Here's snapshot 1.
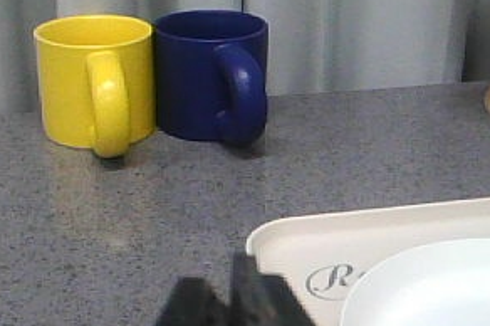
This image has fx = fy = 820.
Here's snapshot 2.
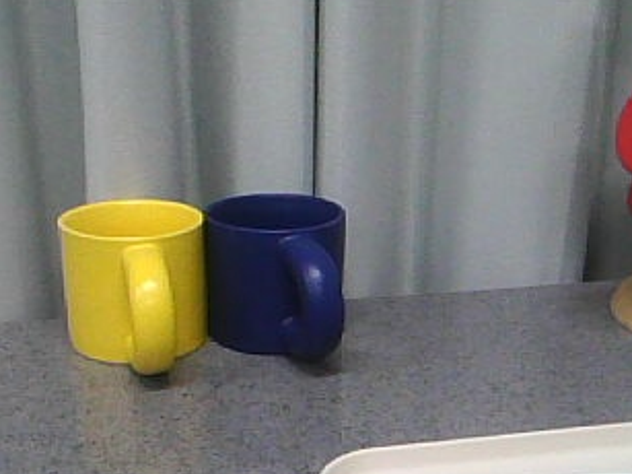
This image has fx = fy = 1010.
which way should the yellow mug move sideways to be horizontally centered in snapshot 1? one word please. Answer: Right.
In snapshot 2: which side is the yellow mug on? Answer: Left.
